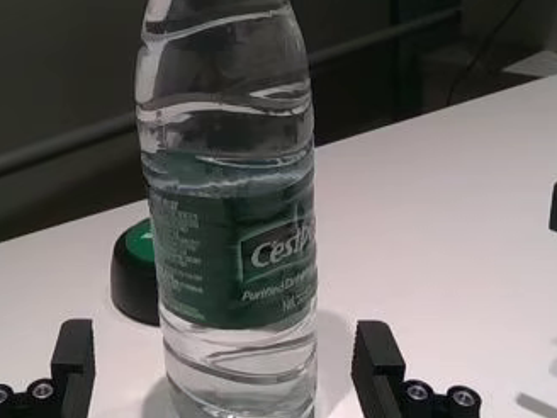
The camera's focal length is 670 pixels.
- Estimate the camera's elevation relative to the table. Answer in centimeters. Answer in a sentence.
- The camera is at 22.0 cm.
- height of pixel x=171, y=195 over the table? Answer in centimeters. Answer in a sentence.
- Its height is 11.9 cm.
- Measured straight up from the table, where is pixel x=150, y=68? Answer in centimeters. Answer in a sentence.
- Its height is 16.6 cm.
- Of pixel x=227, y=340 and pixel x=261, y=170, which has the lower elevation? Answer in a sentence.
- It's pixel x=227, y=340.
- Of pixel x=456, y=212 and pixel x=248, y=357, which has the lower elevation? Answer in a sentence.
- Pixel x=456, y=212 is lower.
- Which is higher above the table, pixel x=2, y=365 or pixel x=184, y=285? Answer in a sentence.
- It's pixel x=184, y=285.
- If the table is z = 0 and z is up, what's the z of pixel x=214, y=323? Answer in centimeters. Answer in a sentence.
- It's 6.7 cm up.
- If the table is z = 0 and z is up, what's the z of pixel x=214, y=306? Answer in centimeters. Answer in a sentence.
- Its height is 7.5 cm.
